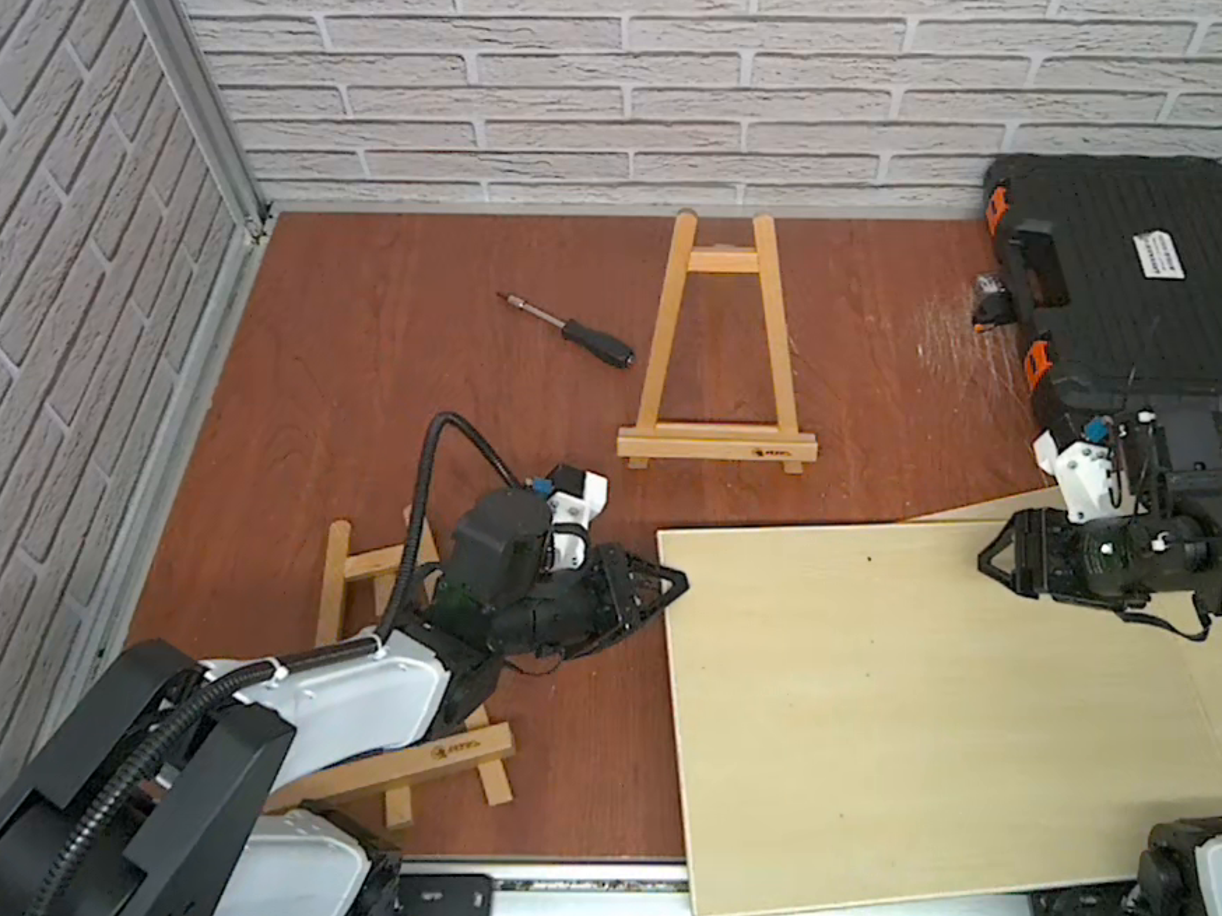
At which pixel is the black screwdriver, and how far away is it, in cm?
(607, 348), 109.0 cm
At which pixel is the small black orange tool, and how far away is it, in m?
(993, 306), 1.131 m
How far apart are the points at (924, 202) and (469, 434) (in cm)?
70.0
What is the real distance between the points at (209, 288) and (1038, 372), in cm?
93.3
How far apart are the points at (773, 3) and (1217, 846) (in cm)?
82.0
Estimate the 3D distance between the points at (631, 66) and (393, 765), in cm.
72.5
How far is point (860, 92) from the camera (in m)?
1.14
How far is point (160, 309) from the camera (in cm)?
106.5
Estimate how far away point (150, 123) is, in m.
1.04
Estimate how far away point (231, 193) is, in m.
1.22
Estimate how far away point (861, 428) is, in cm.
103.8
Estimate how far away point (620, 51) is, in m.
1.10
